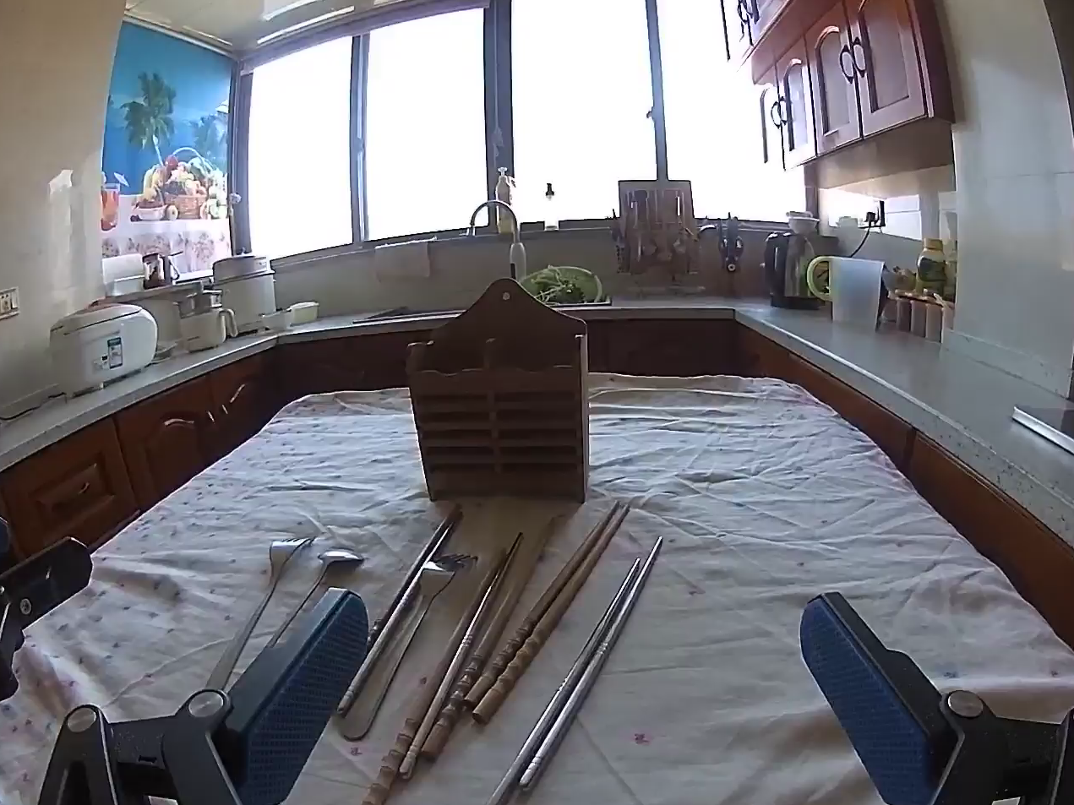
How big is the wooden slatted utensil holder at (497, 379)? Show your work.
True size ~ 19.2 cm
Opposite edges: (497, 280), (497, 495)
Size in pixels = 495 - 280 = 215 px
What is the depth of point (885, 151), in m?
1.015
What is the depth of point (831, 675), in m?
0.086
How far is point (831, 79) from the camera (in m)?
1.037
